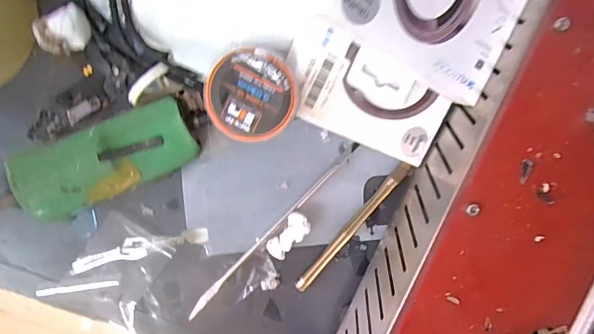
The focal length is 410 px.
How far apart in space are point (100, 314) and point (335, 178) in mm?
180

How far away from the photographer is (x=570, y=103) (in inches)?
8.10

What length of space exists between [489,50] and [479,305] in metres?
0.138

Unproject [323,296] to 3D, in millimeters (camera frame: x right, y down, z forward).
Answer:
(19, 91, 289)

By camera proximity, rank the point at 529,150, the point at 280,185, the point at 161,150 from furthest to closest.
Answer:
1. the point at 280,185
2. the point at 161,150
3. the point at 529,150

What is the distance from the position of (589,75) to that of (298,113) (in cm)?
14.9

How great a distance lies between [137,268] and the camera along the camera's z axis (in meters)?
0.268

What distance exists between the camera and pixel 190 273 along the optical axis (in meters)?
0.276

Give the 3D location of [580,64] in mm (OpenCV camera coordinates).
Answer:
(143, -51, 203)

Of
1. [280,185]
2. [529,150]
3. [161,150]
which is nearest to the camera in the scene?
[529,150]

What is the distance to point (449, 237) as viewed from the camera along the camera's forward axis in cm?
20.8

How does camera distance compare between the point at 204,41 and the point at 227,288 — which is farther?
the point at 227,288

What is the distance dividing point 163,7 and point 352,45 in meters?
0.099

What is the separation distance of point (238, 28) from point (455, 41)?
0.379ft

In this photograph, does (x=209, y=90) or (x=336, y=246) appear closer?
(x=209, y=90)

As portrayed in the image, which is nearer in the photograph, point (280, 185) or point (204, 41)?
point (204, 41)

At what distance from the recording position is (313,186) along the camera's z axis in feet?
0.898

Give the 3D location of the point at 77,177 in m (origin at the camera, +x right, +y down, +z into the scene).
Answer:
(-0.118, 0.006, 0.226)

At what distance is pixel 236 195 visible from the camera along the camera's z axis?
10.50 inches

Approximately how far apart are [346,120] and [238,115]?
6.3cm

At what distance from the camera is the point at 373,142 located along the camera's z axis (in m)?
0.249

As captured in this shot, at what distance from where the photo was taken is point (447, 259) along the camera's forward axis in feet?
0.685

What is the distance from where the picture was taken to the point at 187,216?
0.263m
